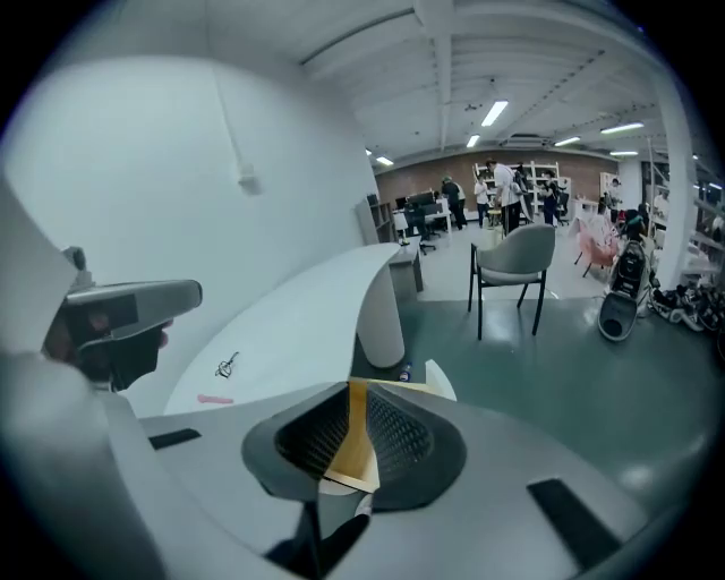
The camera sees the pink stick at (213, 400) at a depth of 0.3 m.
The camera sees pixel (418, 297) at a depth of 2.1 m.
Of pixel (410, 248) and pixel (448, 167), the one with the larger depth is pixel (448, 167).
